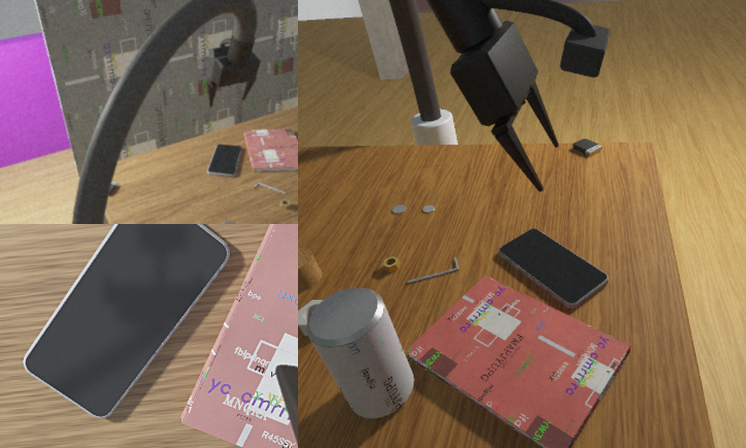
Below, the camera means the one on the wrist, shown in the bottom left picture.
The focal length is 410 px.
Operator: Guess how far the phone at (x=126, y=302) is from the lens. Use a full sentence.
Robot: Along the camera's viewing axis, the phone at (x=126, y=302) is 267 mm out.
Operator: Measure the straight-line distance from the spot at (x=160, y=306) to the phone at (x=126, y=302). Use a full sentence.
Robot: The spot at (x=160, y=306) and the phone at (x=126, y=302) sit about 22 mm from each other.
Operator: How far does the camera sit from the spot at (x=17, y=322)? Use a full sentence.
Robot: The estimated depth of the spot at (x=17, y=322) from the camera is 281 mm.
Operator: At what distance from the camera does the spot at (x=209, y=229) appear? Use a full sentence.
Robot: Relative to the camera, the spot at (x=209, y=229) sits at a depth of 263 mm.
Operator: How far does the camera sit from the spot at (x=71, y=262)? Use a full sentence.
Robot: The camera depth at the spot at (x=71, y=262) is 271 mm.
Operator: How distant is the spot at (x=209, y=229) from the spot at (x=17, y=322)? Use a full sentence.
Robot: The distance separating the spot at (x=17, y=322) and the spot at (x=209, y=229) is roughly 142 mm.
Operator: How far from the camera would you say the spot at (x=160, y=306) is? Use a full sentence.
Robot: Looking through the camera, the spot at (x=160, y=306) is about 267 mm away.
